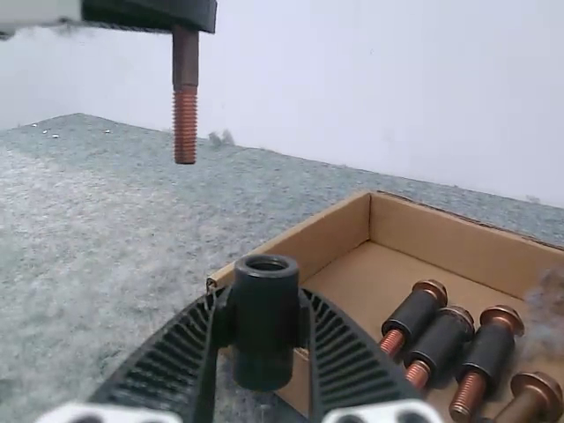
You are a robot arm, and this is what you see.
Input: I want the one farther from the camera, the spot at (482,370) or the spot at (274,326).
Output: the spot at (482,370)
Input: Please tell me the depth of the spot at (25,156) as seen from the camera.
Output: 46.6 cm
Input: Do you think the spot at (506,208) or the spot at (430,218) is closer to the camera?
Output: the spot at (430,218)
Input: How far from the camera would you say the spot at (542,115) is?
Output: 36.1 cm
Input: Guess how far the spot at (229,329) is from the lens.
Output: 11.3 cm
